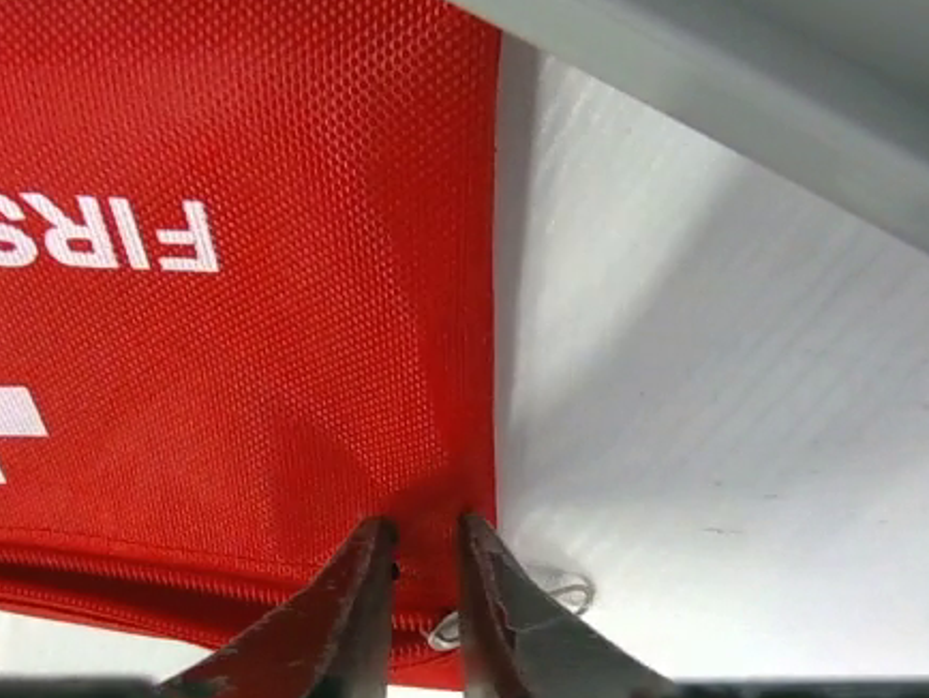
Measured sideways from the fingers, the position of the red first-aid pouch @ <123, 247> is 0.045 m to the left.
